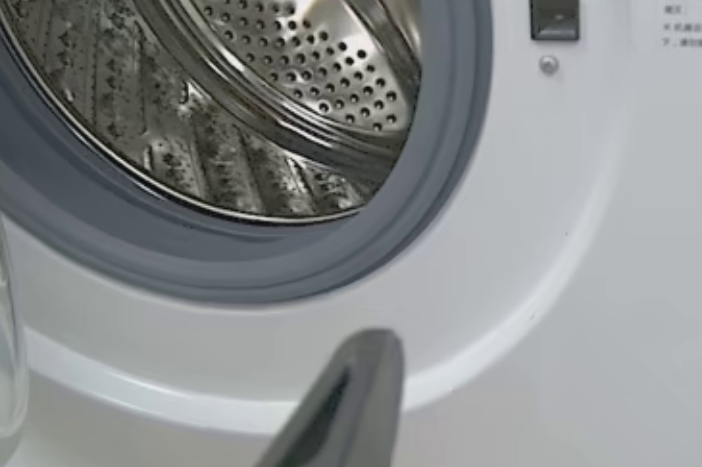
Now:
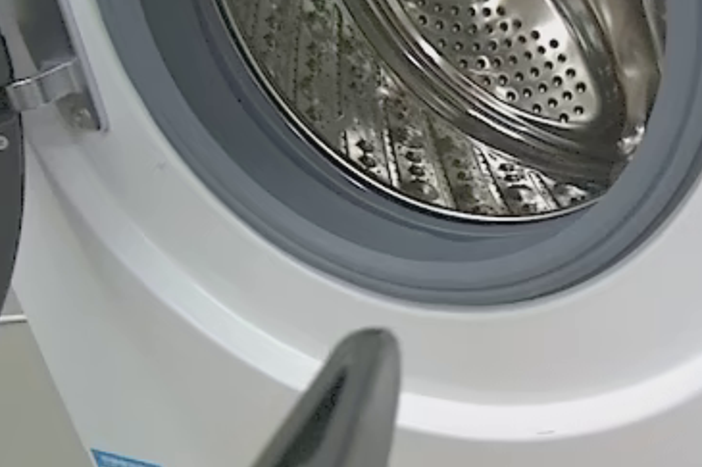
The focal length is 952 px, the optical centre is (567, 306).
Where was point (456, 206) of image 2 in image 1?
[264, 213]
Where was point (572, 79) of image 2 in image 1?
[382, 89]
